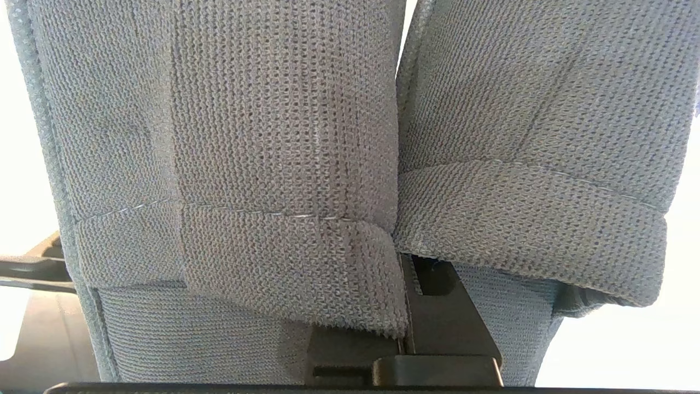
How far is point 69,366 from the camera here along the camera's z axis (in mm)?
296

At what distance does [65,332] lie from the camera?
0.952 feet

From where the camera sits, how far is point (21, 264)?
31.2 centimetres

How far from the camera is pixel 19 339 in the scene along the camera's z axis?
0.960ft

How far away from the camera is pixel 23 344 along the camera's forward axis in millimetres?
294

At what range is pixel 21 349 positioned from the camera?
295mm

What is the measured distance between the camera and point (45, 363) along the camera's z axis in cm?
29.7

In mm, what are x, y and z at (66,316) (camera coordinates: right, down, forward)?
(-232, 98, 288)

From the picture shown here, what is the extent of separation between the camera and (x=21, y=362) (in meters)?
0.297

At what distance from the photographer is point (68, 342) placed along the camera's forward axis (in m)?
0.291
